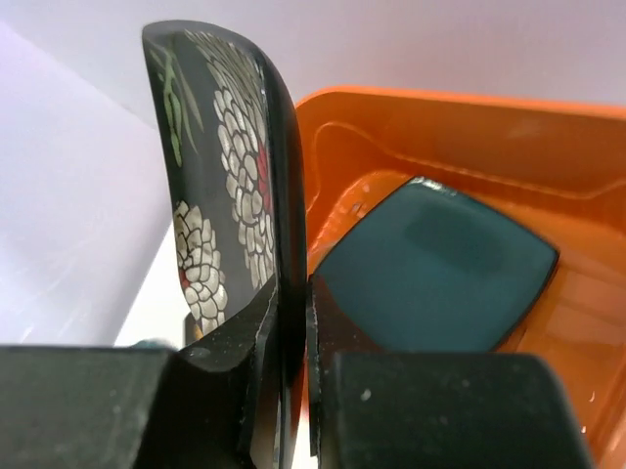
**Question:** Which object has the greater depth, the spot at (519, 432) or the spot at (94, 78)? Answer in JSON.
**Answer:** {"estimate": "spot at (94, 78)"}

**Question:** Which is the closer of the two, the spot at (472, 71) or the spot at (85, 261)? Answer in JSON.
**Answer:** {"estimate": "spot at (472, 71)"}

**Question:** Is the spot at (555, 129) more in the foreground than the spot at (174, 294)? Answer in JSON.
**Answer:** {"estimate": true}

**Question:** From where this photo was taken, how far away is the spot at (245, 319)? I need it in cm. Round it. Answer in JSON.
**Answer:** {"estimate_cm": 10}

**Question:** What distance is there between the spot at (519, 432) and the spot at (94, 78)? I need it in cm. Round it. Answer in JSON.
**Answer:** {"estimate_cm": 83}

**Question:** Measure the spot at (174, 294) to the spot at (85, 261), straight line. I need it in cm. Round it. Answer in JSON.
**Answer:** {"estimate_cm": 20}

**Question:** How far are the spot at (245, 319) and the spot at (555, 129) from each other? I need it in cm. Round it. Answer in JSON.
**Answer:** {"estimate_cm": 27}

